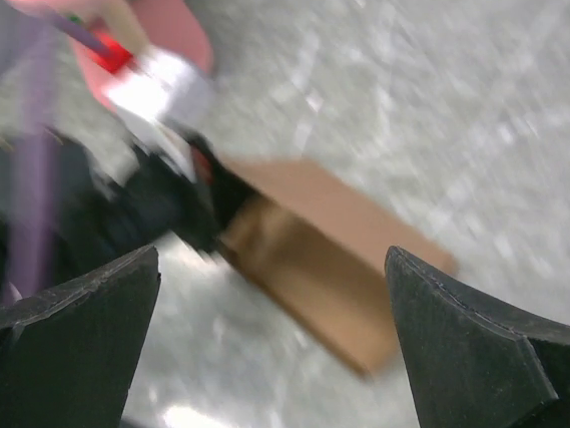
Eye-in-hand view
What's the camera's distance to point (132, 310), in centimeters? 12.5 cm
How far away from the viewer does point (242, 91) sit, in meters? 0.537 m
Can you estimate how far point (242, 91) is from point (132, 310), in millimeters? 457 mm
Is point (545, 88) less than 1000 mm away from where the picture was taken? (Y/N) Y
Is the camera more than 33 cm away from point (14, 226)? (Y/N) N
